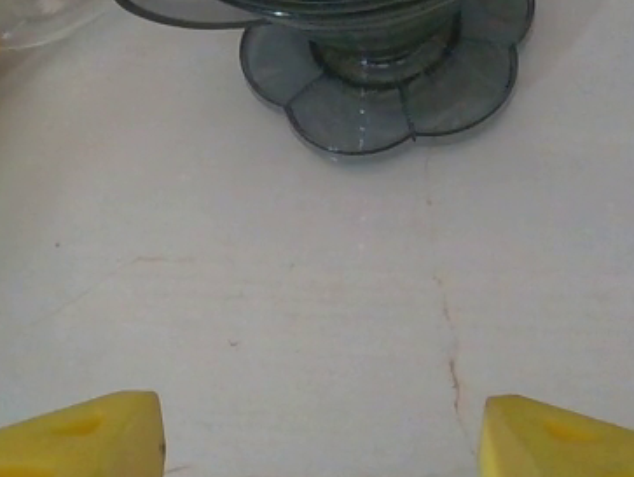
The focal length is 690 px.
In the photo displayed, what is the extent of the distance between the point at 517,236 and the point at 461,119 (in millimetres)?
38

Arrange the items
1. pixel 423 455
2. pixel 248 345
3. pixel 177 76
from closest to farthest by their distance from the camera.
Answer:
pixel 423 455, pixel 248 345, pixel 177 76

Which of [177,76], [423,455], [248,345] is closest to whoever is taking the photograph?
[423,455]

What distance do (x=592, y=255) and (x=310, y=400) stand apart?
8.9cm

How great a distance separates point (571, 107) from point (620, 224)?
1.60 inches

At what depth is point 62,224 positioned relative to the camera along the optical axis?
0.233 meters

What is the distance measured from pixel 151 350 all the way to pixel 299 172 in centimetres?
7.2

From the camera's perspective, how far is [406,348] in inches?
7.67

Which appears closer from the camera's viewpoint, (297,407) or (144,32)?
(297,407)

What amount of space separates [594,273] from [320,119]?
0.302ft

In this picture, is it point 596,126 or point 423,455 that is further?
point 596,126

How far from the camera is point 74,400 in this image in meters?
0.209

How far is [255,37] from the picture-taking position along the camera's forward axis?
23.1 cm

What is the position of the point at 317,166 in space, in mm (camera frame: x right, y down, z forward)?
(0, -23, 221)

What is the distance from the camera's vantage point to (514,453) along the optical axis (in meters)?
0.083

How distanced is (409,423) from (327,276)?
0.157ft

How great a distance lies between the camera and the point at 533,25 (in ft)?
0.736

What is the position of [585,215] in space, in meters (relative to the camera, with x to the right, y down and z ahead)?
(0.078, -0.007, 0.198)

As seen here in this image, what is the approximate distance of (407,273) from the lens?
203mm

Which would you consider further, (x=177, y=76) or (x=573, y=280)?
(x=177, y=76)

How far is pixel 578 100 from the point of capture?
0.211 meters

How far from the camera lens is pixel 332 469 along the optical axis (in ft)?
0.615

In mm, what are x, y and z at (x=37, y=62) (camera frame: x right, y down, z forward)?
(-110, -69, 263)
